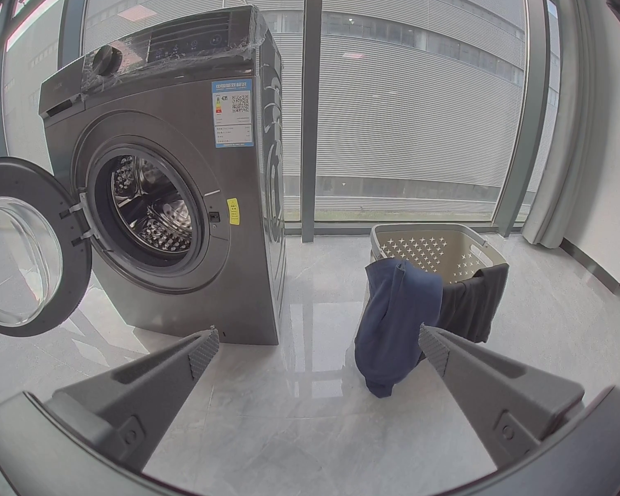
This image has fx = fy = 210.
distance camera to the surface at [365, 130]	1.022 meters
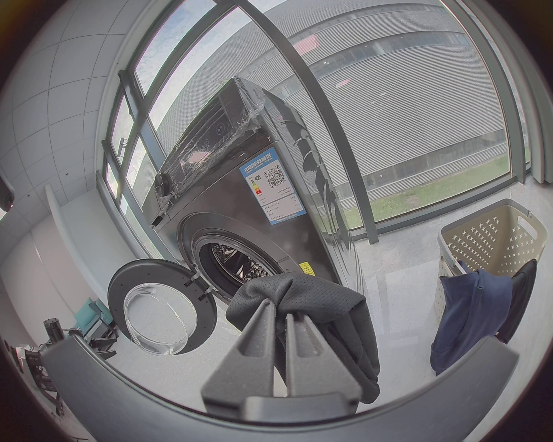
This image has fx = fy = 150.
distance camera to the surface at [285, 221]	0.250 meters
